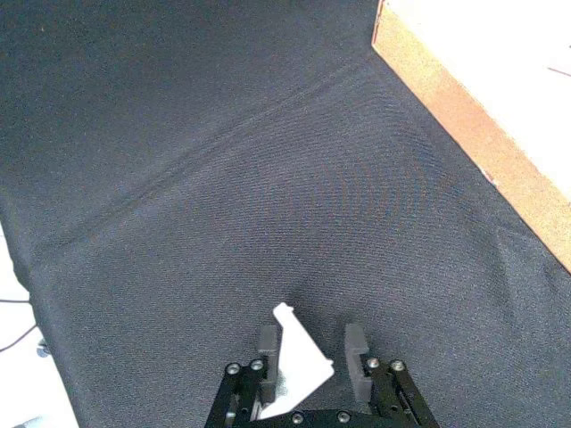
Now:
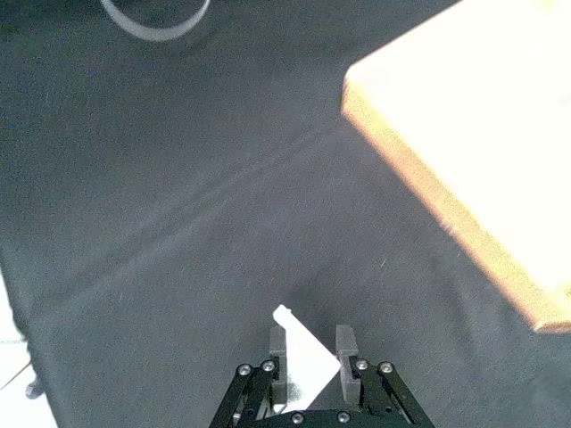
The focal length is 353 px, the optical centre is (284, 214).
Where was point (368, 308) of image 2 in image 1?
[401, 264]
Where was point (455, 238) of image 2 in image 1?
[501, 188]
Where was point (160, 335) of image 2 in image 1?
[170, 289]
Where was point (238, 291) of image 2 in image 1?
[255, 242]
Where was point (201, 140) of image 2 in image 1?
[213, 76]
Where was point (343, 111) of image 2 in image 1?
[376, 45]
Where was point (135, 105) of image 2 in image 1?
[139, 37]
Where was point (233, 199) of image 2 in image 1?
[249, 142]
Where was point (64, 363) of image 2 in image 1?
[68, 316]
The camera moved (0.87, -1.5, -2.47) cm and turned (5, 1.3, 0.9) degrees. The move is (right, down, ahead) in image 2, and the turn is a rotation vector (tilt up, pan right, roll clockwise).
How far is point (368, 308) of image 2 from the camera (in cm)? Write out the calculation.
Match in image 1: (401, 264)
Lens distortion: small
With the camera's turn undone = (401, 264) rotated by (-5, -1.3, -0.9) degrees = (395, 294)
Shift in x = 395 − 368 = 27 px
Pixels from centre = 395 − 284 = 111 px
Depth = (focal length × move right − pixels from centre × move ahead) ÷ shift = (353 × 0.87 − 111 × (-2.47)) ÷ 27 = (307.11 − (-274.17)) ÷ 27 = 581.28 ÷ 27 = 21.5 cm
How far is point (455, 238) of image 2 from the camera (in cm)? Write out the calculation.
Match in image 1: (501, 188)
Lens distortion: small
With the camera's turn undone = (501, 188) rotated by (-5, -1.3, -0.9) degrees = (489, 216)
Shift in x = 489 − 455 = 34 px
Pixels from centre = 489 − 284 = 205 px
Depth = (focal length × move right − pixels from centre × move ahead) ÷ shift = (353 × 0.87 − 205 × (-2.47)) ÷ 34 = (307.11 − (-506.35)) ÷ 34 = 813.46 ÷ 34 = 23.9 cm
